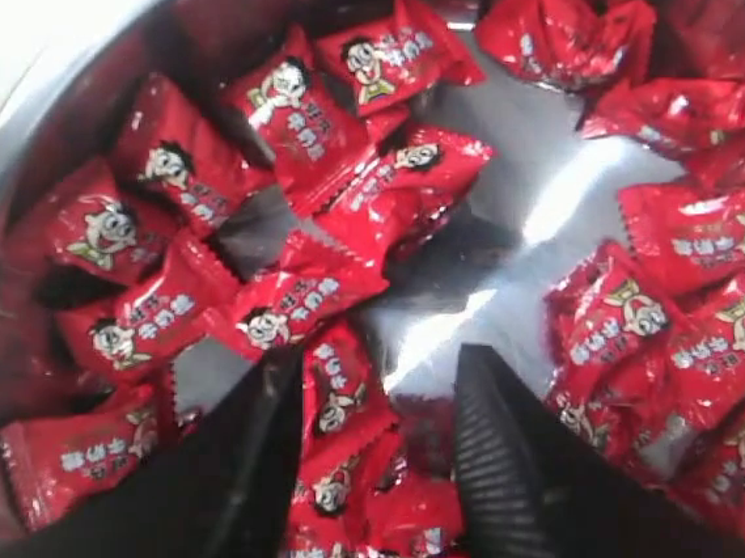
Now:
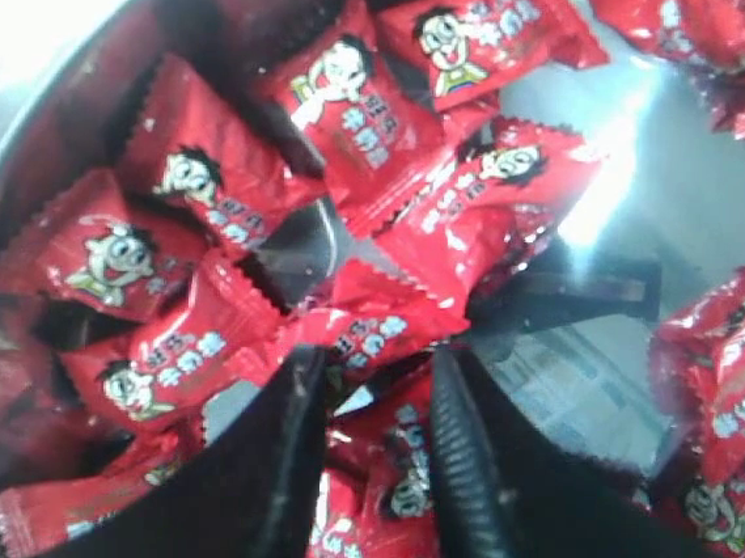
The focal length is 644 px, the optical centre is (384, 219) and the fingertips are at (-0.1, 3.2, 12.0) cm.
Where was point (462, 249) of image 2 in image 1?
[380, 221]
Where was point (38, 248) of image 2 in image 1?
[47, 220]
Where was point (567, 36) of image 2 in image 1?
[455, 60]
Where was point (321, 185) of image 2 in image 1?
[271, 175]
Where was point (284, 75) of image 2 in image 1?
[242, 87]
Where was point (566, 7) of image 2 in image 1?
[453, 39]
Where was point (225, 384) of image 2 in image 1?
[194, 338]
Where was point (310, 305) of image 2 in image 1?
[263, 275]
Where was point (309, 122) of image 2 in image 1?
[262, 123]
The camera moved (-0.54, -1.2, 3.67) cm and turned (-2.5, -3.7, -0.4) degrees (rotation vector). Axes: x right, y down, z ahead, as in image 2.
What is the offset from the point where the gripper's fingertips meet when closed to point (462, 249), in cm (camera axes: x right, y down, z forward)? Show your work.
Same point in image 1: (380, 221)
Lens distortion: small
With the camera's turn undone = (380, 221) rotated by (2.5, 3.7, 0.4) degrees = (422, 193)
Parallax in y = 193 − 249 = -56 px
Pixels from centre = 193 − 219 = -26 px
Depth = (focal length × move down − pixels from centre × move ahead) / parallax = (644 × (-1.2) − (-26) × 3.67) / (-56) = (-772.8 − (-95.42)) / (-56) = -677.38 / (-56) = 12.1 cm
Right of the camera = (x − centre x) × depth / focal length = (462 − 384) × 12.1 / 644 = 1.5 cm
Down from the camera = (y − centre y) × depth / focal length = (249 − 219) × 12.1 / 644 = 0.6 cm
From the fingertips = (right, down, depth) − fingertips = (1.5, 0.6, 12.1) − (-0.1, 3.2, 12.0) = (1.6, -2.6, 0.1) cm
Between the fingers? no
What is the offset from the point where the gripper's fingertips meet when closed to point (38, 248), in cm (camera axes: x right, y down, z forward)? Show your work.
Same point in image 1: (47, 220)
Lens distortion: small
With the camera's turn undone = (47, 220) rotated by (2.5, 3.7, 0.4) degrees = (98, 190)
Parallax in x = 98 − 38 = 60 px
Pixels from centre = 98 − 384 = -286 px
Depth = (focal length × move right − pixels from centre × move ahead) / parallax = (644 × (-0.54) − (-286) × 3.67) / 60 = (-347.76 − (-1049.62)) / 60 = 701.86 / 60 = 11.7 cm
Right of the camera = (x − centre x) × depth / focal length = (38 − 384) × 11.7 / 644 = -6.3 cm
Down from the camera = (y − centre y) × depth / focal length = (248 − 219) × 11.7 / 644 = 0.5 cm
From the fingertips = (right, down, depth) − fingertips = (-6.3, 0.5, 11.7) − (-0.1, 3.2, 12.0) = (-6.2, -2.7, -0.3) cm
Between the fingers? no
